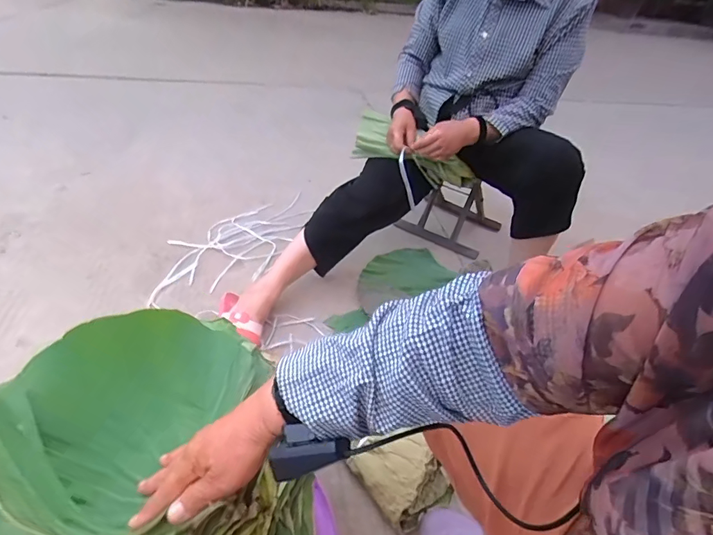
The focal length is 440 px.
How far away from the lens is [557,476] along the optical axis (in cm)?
48.6

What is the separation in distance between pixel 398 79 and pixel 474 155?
401 mm

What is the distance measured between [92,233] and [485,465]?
54.58 inches

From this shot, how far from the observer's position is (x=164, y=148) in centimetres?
198.2

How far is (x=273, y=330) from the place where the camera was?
1.16 m

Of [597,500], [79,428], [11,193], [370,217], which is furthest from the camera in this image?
[11,193]

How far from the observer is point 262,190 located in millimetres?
2121

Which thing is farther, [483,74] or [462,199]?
[462,199]

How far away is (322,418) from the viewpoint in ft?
1.24

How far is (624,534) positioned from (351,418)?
20.2cm

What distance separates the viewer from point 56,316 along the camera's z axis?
1.13 metres

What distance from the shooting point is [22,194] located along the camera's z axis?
1.60 meters

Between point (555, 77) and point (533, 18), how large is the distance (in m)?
0.17

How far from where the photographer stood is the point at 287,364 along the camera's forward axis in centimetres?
41.8

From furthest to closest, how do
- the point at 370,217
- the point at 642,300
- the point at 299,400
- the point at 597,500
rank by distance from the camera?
the point at 370,217 → the point at 299,400 → the point at 597,500 → the point at 642,300

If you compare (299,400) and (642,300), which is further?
(299,400)

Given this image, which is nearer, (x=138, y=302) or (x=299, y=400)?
(x=299, y=400)

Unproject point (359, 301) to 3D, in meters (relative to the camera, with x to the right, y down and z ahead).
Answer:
(0.008, 0.096, 1.260)

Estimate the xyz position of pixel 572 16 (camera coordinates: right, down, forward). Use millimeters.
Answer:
(564, -654, 1154)

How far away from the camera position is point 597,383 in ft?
0.96

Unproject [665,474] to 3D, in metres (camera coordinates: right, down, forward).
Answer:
(0.178, 0.119, 0.254)

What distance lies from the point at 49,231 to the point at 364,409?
1472 mm

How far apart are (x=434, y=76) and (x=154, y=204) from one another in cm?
101.4
